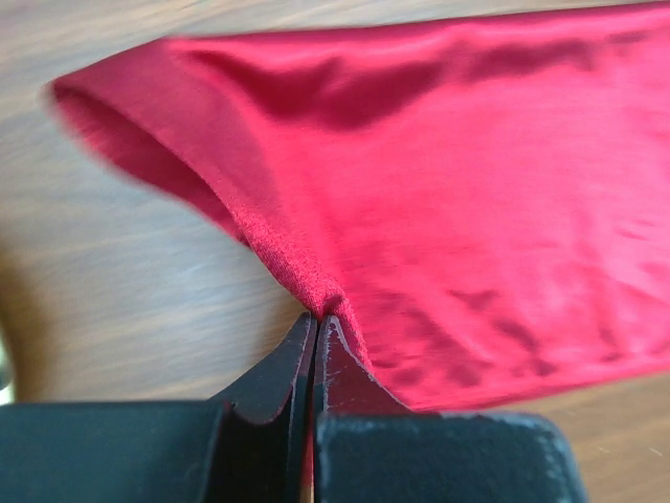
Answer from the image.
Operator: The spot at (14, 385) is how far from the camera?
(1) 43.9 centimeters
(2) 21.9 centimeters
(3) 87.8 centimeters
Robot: 2
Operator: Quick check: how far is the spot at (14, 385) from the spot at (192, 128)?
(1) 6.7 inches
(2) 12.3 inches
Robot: 1
